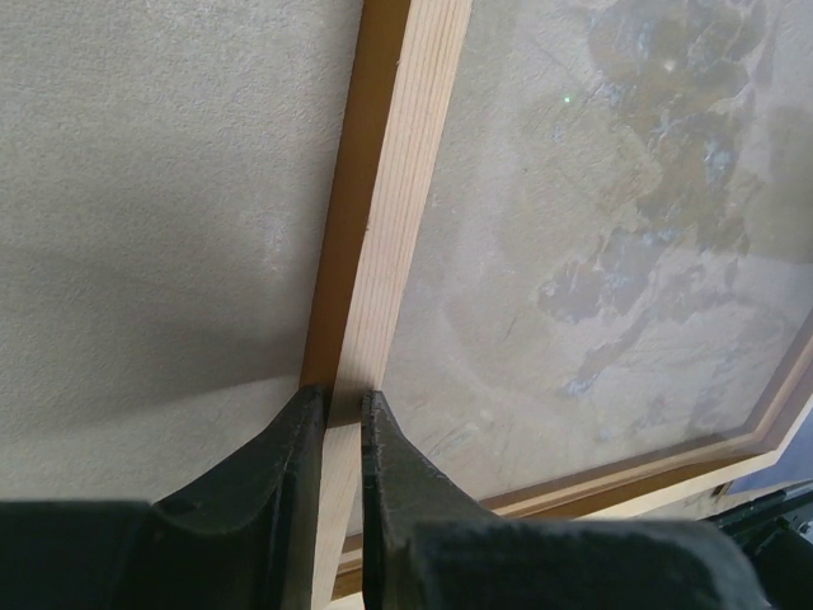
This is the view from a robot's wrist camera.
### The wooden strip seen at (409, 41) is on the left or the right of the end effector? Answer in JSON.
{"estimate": "right"}

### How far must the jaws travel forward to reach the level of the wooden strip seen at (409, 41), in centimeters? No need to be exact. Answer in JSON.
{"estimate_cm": 4}

